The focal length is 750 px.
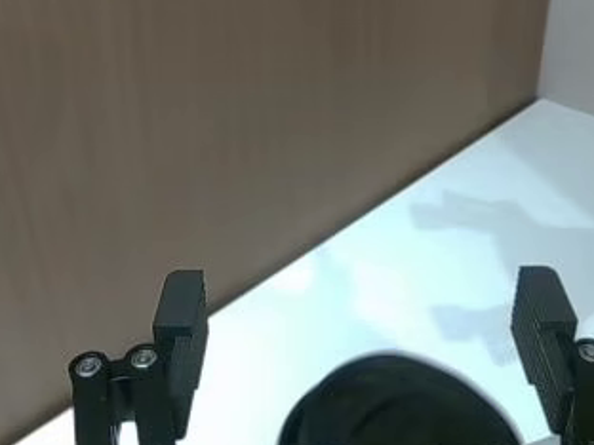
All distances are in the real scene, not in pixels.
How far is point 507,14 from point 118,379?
53.3 centimetres

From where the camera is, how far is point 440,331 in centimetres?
44.3

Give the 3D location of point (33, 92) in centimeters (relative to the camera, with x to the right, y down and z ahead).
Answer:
(-11.3, -5.6, 32.4)

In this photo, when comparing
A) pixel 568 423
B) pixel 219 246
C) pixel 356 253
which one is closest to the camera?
pixel 568 423

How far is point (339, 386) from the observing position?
284 mm

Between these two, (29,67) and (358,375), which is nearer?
(358,375)

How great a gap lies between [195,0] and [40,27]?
3.26 inches

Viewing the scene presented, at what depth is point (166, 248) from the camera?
0.425 meters

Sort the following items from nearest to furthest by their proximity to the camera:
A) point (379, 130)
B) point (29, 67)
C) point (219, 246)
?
1. point (29, 67)
2. point (219, 246)
3. point (379, 130)

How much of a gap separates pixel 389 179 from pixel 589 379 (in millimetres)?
430

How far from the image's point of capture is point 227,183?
44.0 cm

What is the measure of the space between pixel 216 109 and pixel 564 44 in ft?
1.284

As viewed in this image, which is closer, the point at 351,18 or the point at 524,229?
the point at 351,18

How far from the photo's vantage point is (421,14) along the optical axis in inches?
20.06

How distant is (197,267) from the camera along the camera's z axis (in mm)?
451

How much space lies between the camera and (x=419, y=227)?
52.2 centimetres

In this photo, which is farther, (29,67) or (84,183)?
(84,183)

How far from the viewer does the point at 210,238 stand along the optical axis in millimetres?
449

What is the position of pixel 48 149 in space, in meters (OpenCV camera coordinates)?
(-0.112, -0.033, 0.341)

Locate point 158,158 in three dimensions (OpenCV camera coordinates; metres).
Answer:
(-0.071, -0.034, 0.392)

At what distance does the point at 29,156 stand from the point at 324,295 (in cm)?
20.1

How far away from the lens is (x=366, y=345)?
434 mm

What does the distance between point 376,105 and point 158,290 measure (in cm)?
19.7
